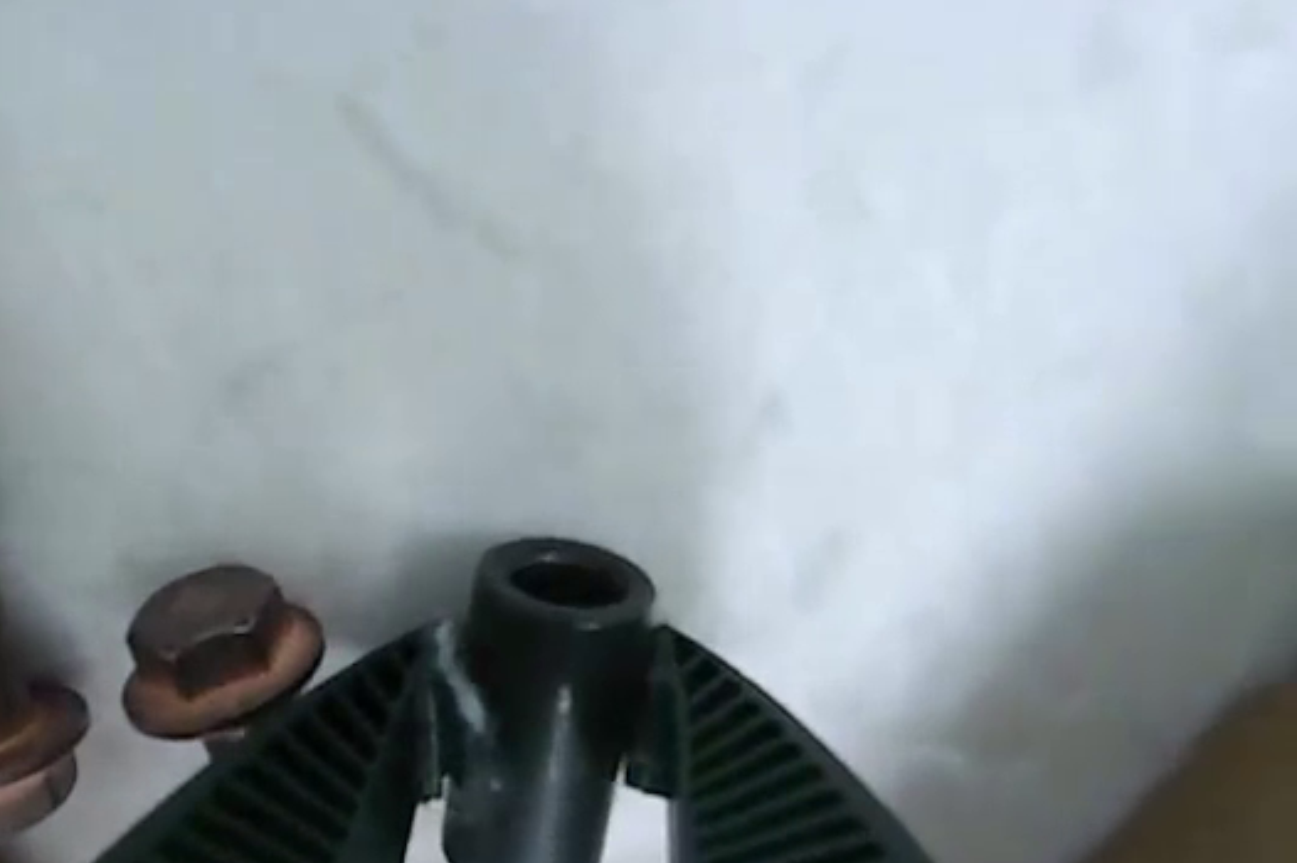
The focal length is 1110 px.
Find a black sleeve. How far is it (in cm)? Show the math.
Location: (546, 745)
Edges: (445, 691), (635, 745)
Size in the image = √((635 − 445)² + (745 − 691)²) = 198 px
True size ≈ 1.9 cm
Depth = focal length × true size / size in the image = 1110 × 1.9 / 198 = 10.7 cm
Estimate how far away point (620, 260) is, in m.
0.100
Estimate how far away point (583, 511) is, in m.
0.110
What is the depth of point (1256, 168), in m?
0.096
